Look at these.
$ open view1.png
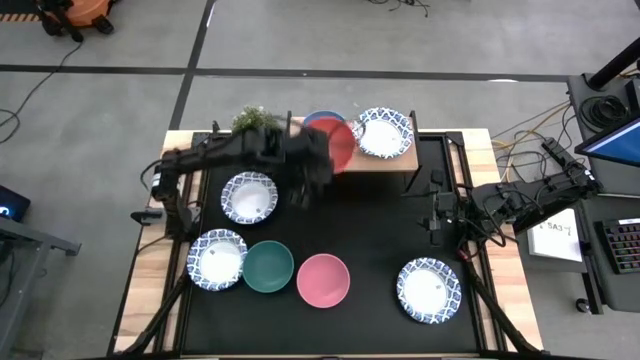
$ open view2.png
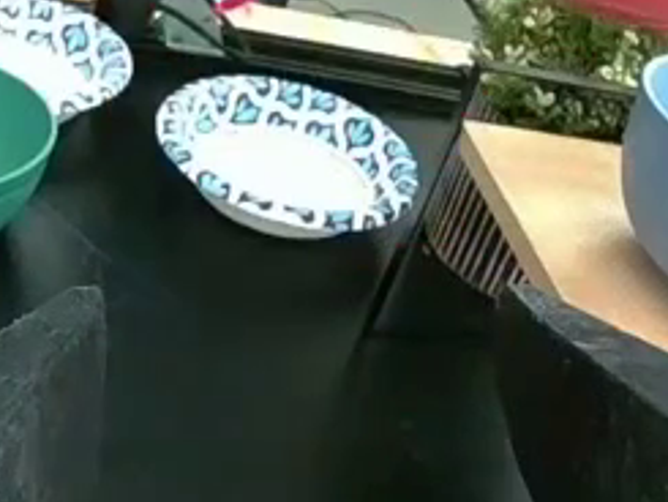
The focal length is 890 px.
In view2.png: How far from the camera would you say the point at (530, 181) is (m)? 0.441 m
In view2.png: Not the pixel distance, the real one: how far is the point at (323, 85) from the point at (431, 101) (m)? 0.115 m
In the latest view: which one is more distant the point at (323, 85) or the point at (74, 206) the point at (323, 85)
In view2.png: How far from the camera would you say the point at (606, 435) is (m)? 0.088 m
